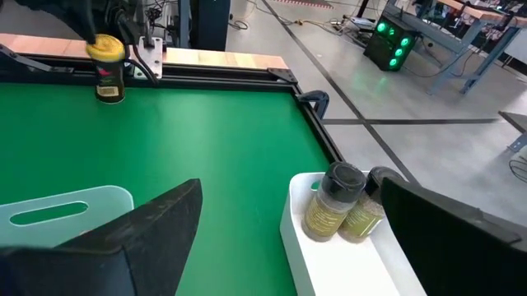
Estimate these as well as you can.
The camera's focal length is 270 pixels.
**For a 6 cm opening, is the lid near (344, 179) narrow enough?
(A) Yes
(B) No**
(A) Yes

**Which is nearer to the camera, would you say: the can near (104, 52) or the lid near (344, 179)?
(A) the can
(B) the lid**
(B) the lid

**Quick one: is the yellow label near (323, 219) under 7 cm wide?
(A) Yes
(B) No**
(A) Yes

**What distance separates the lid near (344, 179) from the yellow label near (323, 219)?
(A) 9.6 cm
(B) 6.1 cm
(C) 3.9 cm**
(B) 6.1 cm

